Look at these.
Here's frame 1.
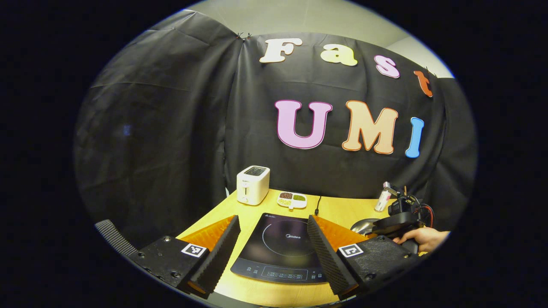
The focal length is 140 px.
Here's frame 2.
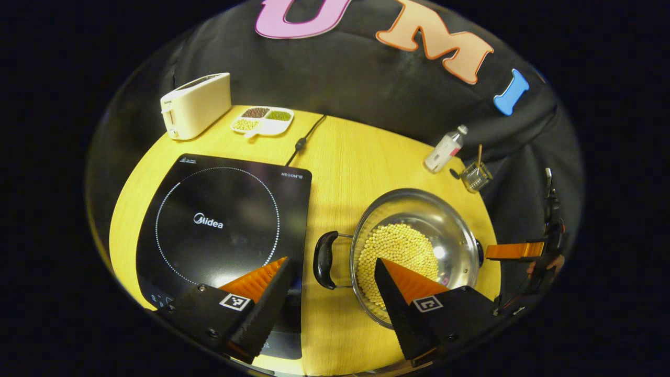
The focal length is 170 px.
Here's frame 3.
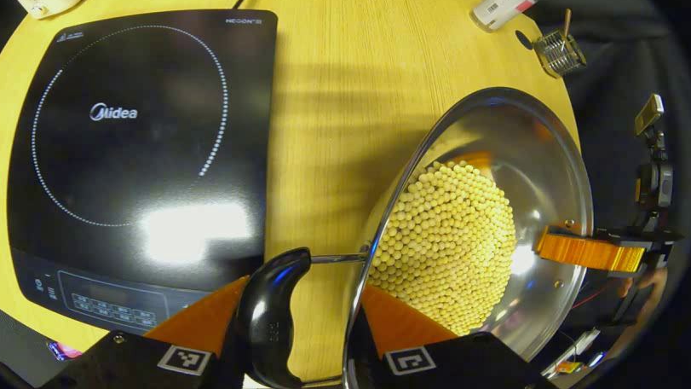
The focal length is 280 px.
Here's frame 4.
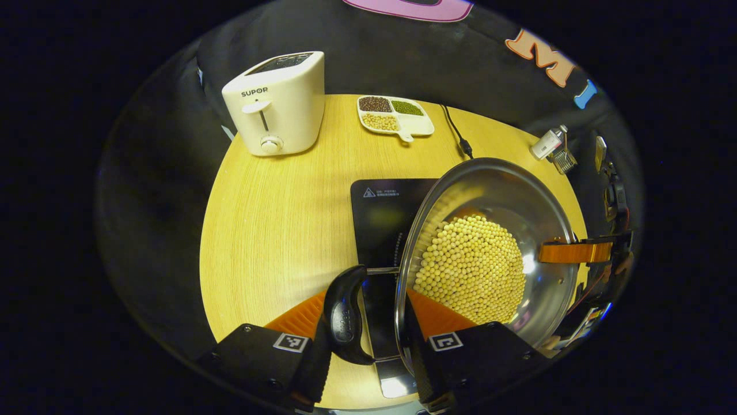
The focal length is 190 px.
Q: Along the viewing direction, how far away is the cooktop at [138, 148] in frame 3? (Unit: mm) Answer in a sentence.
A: Relative to the camera, the cooktop at [138, 148] in frame 3 sits at a depth of 161mm.
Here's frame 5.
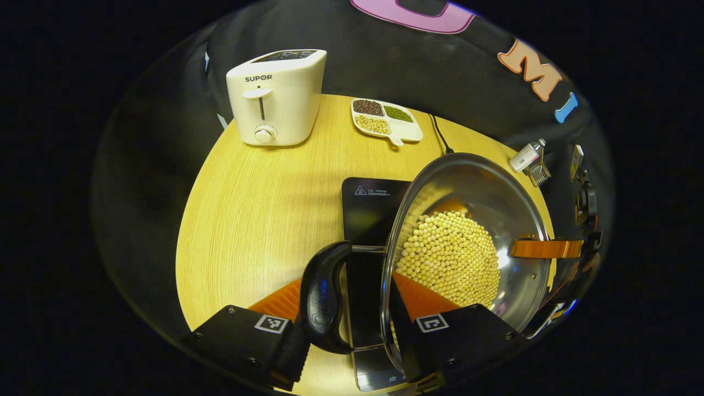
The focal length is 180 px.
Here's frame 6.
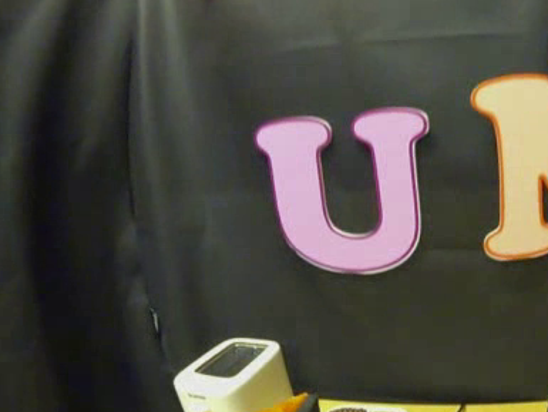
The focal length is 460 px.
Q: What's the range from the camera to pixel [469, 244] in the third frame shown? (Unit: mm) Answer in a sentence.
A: Pixel [469, 244] in the third frame shown sits 205mm from the camera.
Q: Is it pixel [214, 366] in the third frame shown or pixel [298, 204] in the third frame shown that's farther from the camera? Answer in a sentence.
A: Given pixel [214, 366] in the third frame shown and pixel [298, 204] in the third frame shown, the farther one from the lens is pixel [298, 204] in the third frame shown.
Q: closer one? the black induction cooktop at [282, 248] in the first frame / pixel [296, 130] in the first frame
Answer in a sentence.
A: In the comparison between the black induction cooktop at [282, 248] in the first frame and pixel [296, 130] in the first frame, the closer to the camera is the black induction cooktop at [282, 248] in the first frame.
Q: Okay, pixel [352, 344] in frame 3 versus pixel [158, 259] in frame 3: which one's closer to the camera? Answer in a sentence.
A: Checking pixel [352, 344] in frame 3 against pixel [158, 259] in frame 3, the one with less depth is pixel [352, 344] in frame 3.
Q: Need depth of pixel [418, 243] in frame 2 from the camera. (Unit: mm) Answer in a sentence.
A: Relative to the camera, pixel [418, 243] in frame 2 sits at a depth of 268mm.
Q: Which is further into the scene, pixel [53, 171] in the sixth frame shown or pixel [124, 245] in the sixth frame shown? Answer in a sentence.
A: In terms of distance to the camera, between pixel [53, 171] in the sixth frame shown and pixel [124, 245] in the sixth frame shown the larger belongs to pixel [124, 245] in the sixth frame shown.
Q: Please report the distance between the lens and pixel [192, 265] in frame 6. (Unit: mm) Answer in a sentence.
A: The distance between the lens and pixel [192, 265] in frame 6 is 921mm.
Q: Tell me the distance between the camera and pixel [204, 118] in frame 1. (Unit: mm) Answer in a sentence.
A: Looking through the camera, pixel [204, 118] in frame 1 is about 691mm away.
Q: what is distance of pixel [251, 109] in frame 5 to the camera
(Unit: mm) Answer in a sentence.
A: The picture puts pixel [251, 109] in frame 5 at a depth of 179mm.
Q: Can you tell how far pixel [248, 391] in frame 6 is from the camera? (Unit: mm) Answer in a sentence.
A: The distance between the lens and pixel [248, 391] in frame 6 is 700mm.
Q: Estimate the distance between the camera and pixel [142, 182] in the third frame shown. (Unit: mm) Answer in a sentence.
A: Measured from the camera, pixel [142, 182] in the third frame shown is 162mm away.
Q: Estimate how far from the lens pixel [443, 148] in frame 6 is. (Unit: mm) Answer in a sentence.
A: The range from the camera to pixel [443, 148] in frame 6 is 650mm.
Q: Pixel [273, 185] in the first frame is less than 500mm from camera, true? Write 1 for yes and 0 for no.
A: 0
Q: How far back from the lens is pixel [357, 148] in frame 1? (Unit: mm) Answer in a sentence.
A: From the lens, pixel [357, 148] in frame 1 is about 650mm away.
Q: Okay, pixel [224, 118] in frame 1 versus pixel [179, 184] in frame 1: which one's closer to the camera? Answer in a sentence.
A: The nearer to the camera, of pixel [224, 118] in frame 1 and pixel [179, 184] in frame 1, is pixel [179, 184] in frame 1.
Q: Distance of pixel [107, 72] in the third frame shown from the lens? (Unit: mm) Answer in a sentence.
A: Measured from the camera, pixel [107, 72] in the third frame shown is 146mm away.
